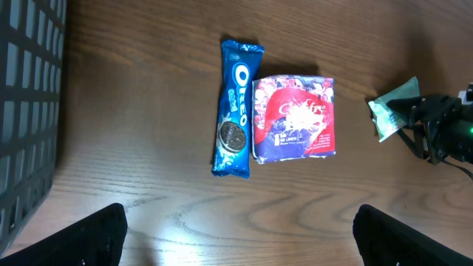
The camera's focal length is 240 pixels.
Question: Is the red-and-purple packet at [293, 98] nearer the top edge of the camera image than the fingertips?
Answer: yes

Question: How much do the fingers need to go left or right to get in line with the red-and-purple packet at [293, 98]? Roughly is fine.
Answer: right: 0.08 m

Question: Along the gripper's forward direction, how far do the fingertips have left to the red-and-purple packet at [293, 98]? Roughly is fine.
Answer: 0.25 m

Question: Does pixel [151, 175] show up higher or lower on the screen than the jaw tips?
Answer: higher

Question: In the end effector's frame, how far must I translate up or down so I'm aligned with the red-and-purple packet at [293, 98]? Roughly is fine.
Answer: down: 0.03 m

